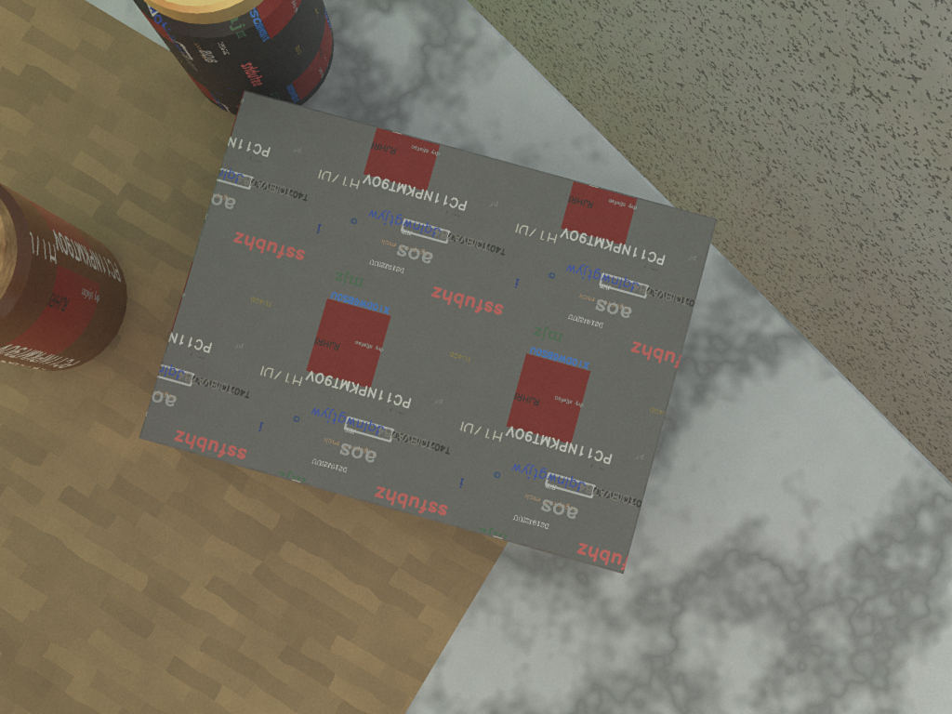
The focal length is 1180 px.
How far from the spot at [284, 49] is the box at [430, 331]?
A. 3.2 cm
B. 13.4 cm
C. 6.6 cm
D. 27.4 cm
B
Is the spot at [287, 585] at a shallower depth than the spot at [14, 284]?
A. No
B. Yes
A
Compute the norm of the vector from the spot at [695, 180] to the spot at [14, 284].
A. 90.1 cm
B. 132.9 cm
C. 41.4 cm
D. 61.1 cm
D
